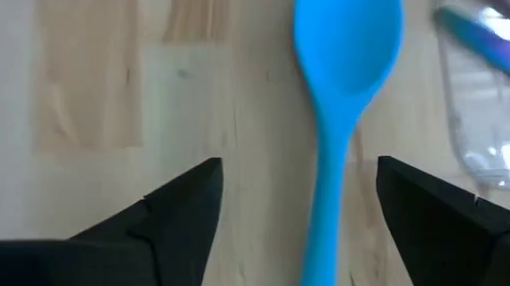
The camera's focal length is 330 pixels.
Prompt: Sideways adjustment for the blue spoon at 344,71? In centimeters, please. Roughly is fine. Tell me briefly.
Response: Probably 2 centimeters to the right.

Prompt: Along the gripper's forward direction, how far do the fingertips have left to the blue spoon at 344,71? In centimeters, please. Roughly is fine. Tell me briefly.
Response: Roughly 5 centimeters ahead of the tips.

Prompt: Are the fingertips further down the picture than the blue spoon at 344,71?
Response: Yes.

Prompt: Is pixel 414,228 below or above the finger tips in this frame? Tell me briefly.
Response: In the frame, pixel 414,228 is below the finger tips.

